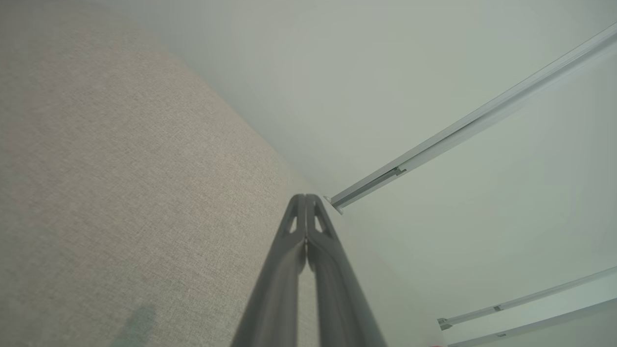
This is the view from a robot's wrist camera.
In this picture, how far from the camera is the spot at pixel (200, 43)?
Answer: about 60 cm
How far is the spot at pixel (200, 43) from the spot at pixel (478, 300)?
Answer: about 155 cm
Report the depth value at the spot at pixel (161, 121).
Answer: about 27 cm
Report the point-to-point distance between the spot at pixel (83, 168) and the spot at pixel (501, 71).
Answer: about 84 cm
